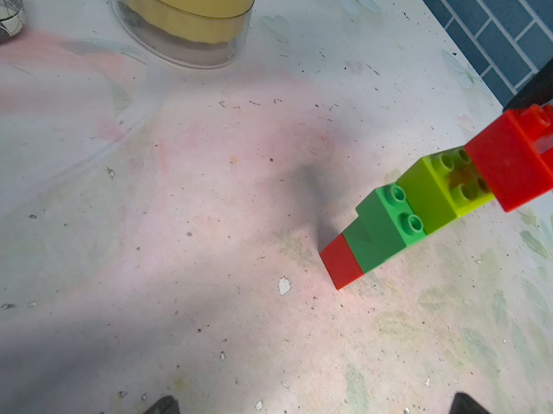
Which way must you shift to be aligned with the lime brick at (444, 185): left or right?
right
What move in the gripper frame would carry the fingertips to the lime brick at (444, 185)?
0.061 meters right, 0.051 meters up, 0.064 meters forward.
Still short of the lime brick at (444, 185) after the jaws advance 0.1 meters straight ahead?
No.
